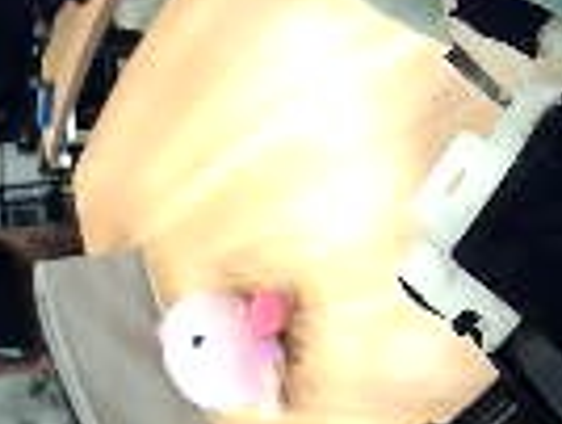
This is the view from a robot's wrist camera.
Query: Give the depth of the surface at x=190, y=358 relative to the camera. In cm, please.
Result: Around 24.7 cm.
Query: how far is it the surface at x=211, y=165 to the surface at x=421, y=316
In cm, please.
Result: Roughly 25.1 cm.
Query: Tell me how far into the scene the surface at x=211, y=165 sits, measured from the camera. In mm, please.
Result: It's roughly 336 mm from the lens.
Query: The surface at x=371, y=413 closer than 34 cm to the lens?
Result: Yep
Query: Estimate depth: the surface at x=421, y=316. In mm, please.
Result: 196 mm from the camera.
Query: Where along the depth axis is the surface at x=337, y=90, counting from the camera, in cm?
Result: Looks like 22.4 cm.
